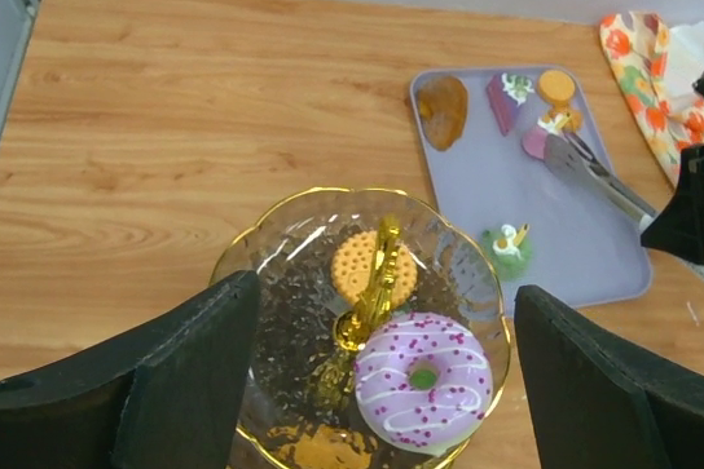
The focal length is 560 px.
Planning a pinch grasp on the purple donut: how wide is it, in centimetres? I'd say 6.5 cm.
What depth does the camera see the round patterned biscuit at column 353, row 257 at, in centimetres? It's roughly 31.2 cm from the lens.
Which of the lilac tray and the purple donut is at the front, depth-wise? The purple donut is closer to the camera.
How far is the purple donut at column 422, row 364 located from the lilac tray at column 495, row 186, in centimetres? Estimated: 38.4 cm.
